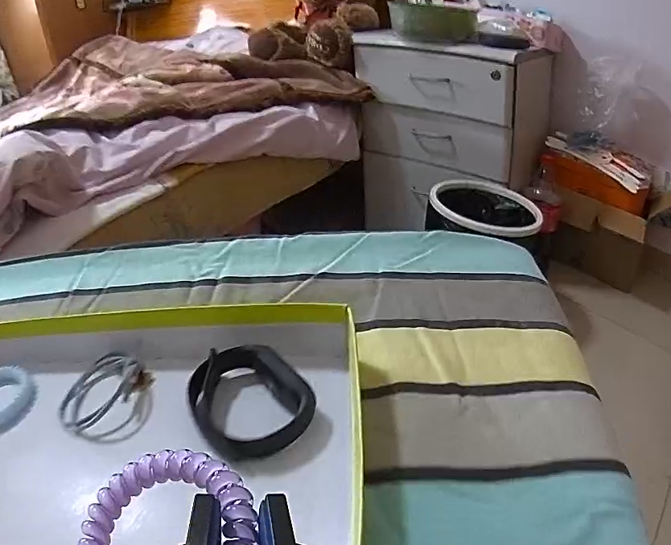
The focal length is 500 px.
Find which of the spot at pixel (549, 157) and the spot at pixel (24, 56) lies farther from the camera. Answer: spot at pixel (24, 56)
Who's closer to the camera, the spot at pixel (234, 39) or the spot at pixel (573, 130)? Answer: spot at pixel (573, 130)
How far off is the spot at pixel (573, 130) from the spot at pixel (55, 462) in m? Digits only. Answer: 1.44
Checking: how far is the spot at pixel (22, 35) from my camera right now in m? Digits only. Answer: 1.94
